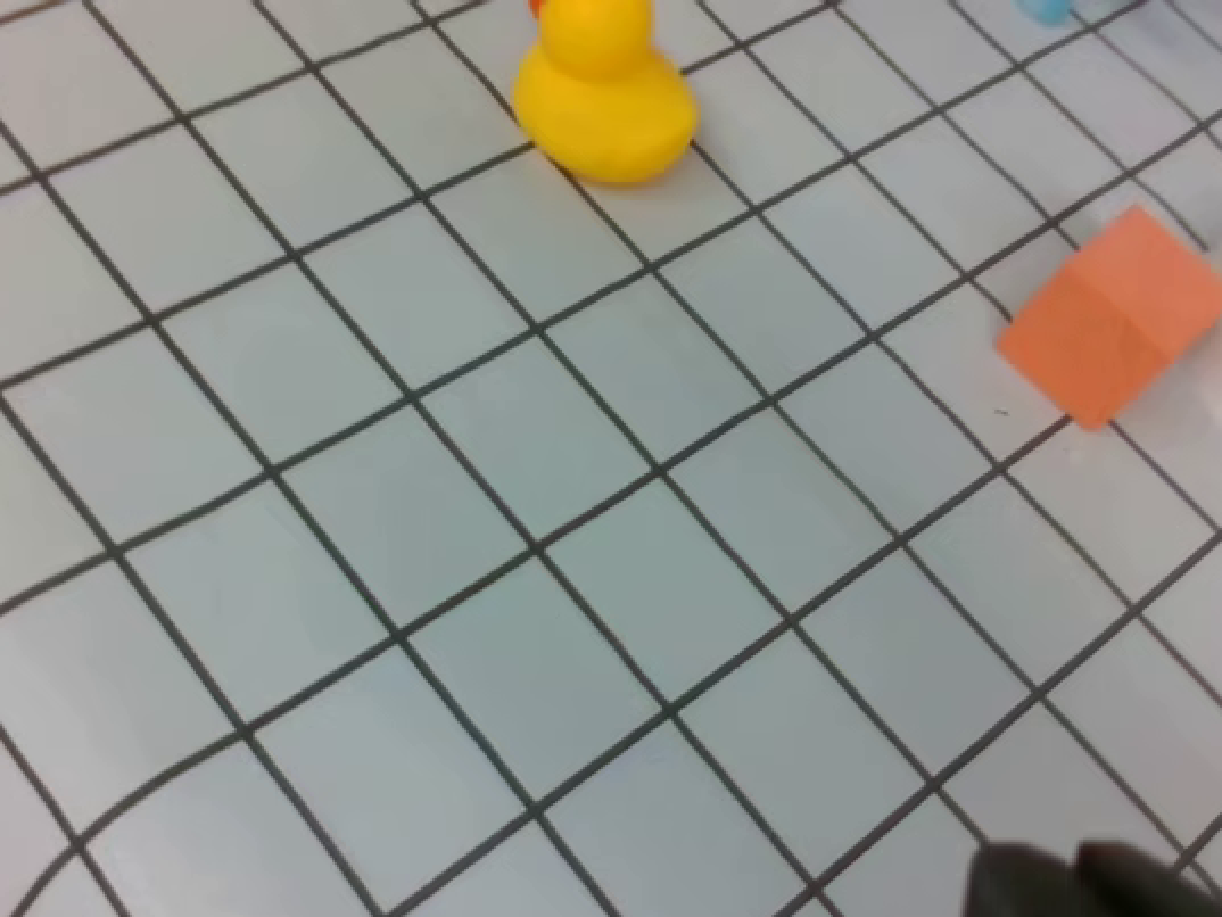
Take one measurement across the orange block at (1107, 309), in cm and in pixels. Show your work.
True size ≈ 3.7 cm
Edges: (1062, 264), (1166, 369)
Size in the image = √((1166 − 1062)² + (369 − 264)²) = 148 px
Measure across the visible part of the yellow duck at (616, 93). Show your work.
True size ≈ 4.7 cm
Edges: (513, 93), (690, 93)
Size in the image = 690 − 513 = 177 px
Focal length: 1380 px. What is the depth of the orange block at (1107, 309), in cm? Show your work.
Depth = focal length × true size / size in the image = 1380 × 3.7 / 148 = 34.5 cm
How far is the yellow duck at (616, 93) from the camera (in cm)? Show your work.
Depth = focal length × true size / size in the image = 1380 × 4.7 / 177 = 36.6 cm
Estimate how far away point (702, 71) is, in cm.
40.0
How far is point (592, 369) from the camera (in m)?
0.345
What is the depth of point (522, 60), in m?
0.385
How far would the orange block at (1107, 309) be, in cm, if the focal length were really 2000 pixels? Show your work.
Depth = focal length × true size / size in the image = 2000 × 3.7 / 148 = 50.0 cm
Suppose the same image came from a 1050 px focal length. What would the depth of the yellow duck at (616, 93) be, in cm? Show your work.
Depth = focal length × true size / size in the image = 1050 × 4.7 / 177 = 27.9 cm
